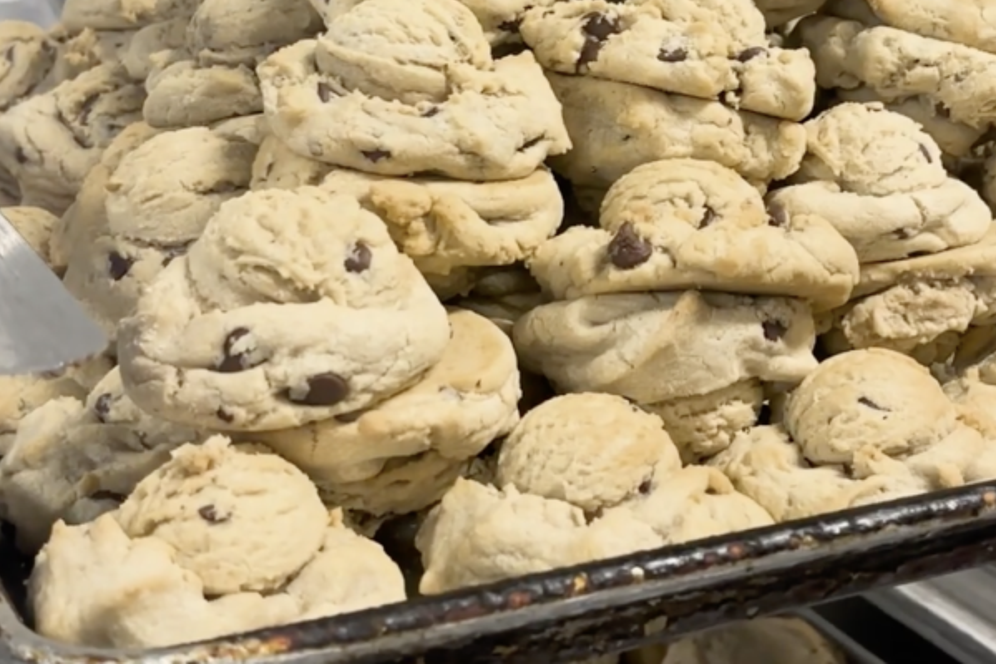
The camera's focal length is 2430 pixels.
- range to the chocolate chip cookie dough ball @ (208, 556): 66 centimetres.
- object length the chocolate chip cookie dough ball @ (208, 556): 9 centimetres.
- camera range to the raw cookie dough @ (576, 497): 71 centimetres.
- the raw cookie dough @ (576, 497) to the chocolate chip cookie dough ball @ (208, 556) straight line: 11 centimetres.
